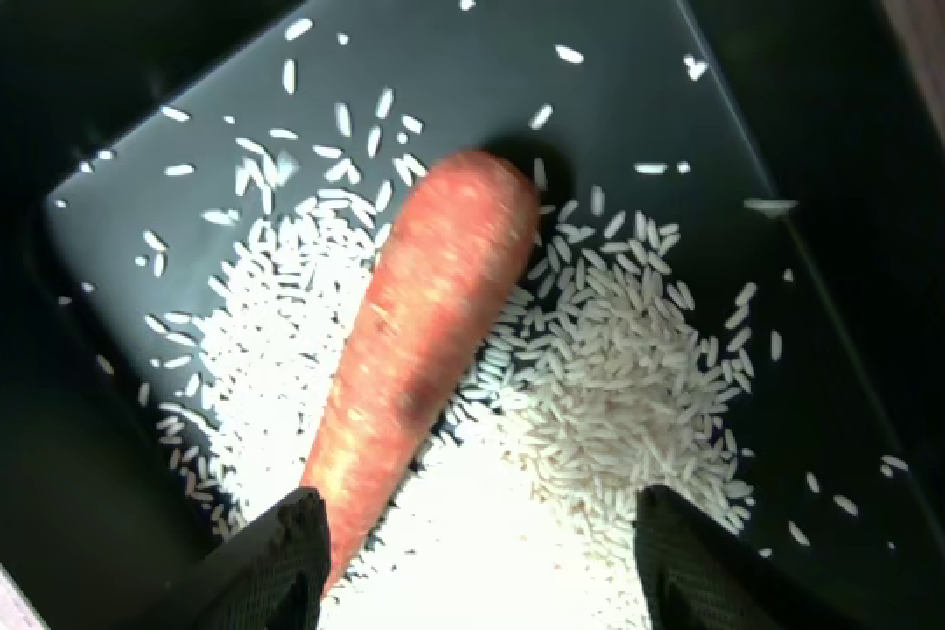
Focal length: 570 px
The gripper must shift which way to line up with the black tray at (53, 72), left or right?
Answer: left
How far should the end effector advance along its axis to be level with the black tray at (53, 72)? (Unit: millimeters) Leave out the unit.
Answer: 52
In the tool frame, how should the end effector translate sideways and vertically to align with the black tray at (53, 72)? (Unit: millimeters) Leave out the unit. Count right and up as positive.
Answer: -84, 66
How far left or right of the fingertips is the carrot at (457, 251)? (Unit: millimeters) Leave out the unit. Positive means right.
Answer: -2
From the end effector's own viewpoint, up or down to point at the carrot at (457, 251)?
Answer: up
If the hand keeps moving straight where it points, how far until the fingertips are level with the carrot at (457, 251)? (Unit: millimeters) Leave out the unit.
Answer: 28
